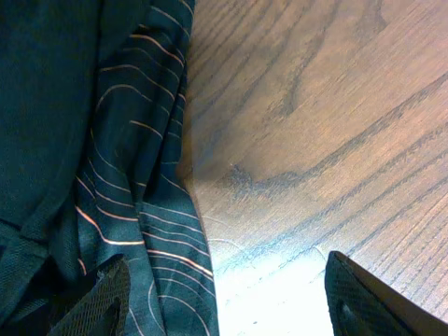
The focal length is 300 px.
The side offset from the fingertips to the wavy-lined garment @ <135, 188> works out to 5 cm left.
From the viewpoint of this photo, the wavy-lined garment @ <135, 188> is 17 cm away.
